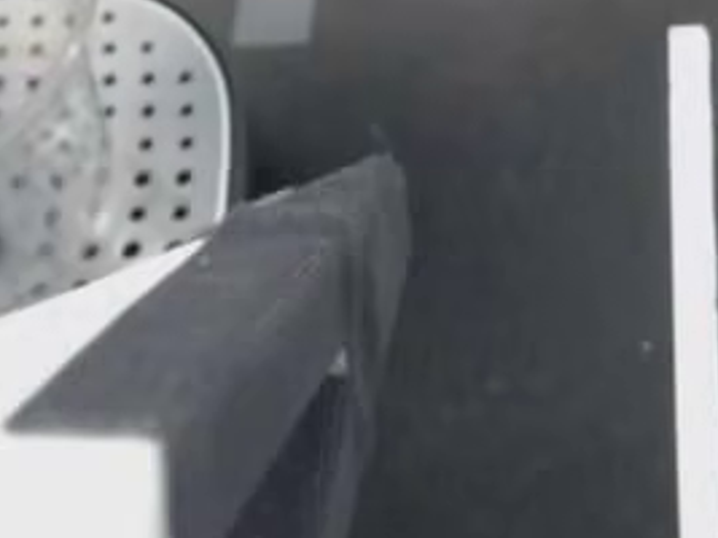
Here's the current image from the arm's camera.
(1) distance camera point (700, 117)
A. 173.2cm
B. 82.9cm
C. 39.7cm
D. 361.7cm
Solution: C.
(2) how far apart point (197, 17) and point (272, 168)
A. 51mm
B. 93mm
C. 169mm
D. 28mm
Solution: A.
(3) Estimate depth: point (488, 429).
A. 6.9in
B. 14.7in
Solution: B.
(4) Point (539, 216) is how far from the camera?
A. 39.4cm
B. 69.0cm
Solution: A.
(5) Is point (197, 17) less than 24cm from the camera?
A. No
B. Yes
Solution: A.
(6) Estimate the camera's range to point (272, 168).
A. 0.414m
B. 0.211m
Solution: A.
